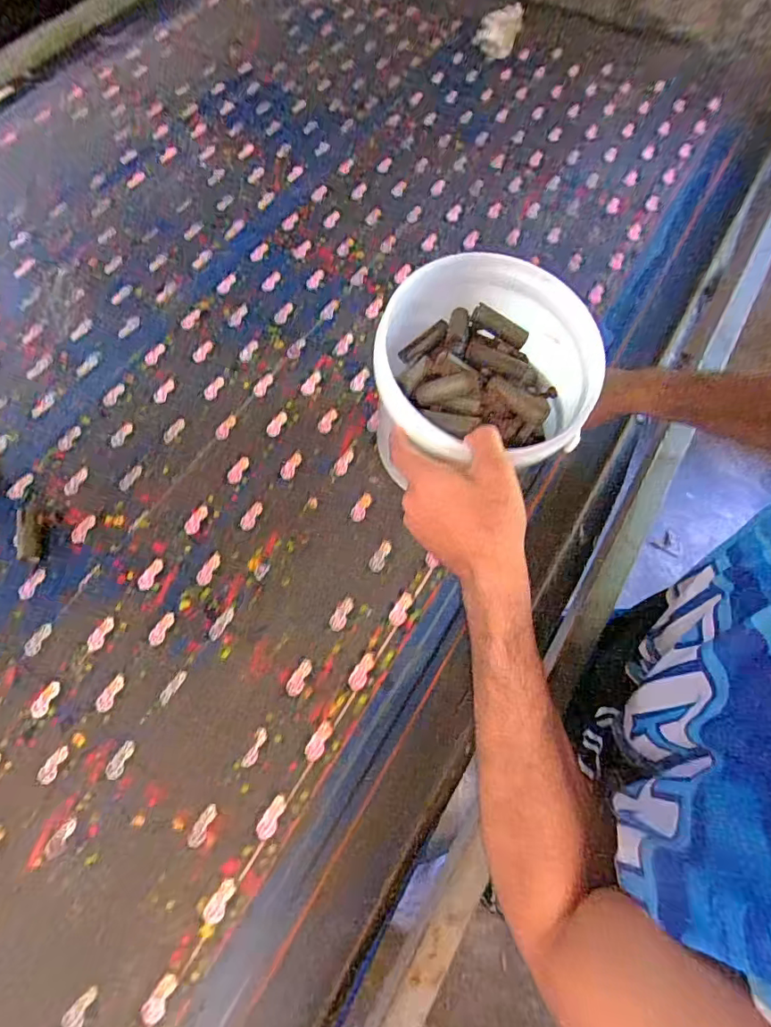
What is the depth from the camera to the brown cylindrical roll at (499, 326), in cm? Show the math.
Edges: (472, 312), (525, 344)
Real size parallel to the image plane ≈ 6.3 cm
Size in the image = √((525 - 472)² + (344 - 312)²) = 62 px
Focal length ≈ 500 px
Distance = focal length · real size / size in the image = 500 · 6.3 / 62 = 50.8 cm
